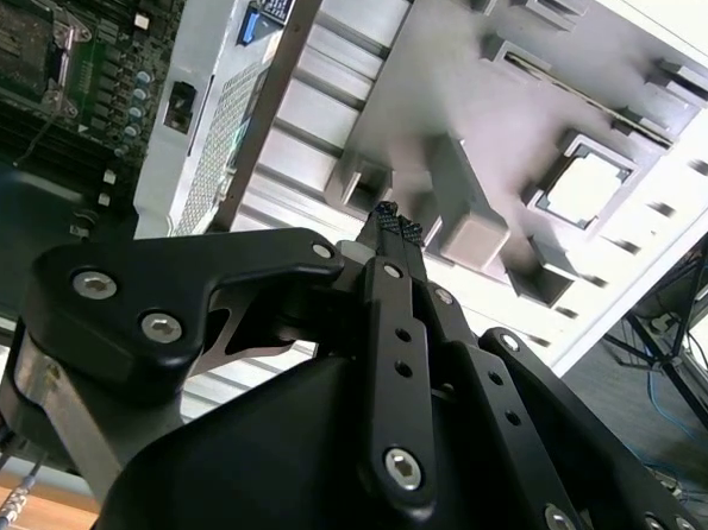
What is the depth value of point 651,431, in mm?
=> approx. 1699 millimetres
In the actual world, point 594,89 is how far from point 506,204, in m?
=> approx. 0.101 metres
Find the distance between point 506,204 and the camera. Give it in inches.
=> approx. 14.9 inches
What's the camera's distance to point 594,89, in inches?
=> approx. 13.0 inches
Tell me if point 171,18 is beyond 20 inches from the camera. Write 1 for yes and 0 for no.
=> 0
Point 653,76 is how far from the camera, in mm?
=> approx. 321 millimetres
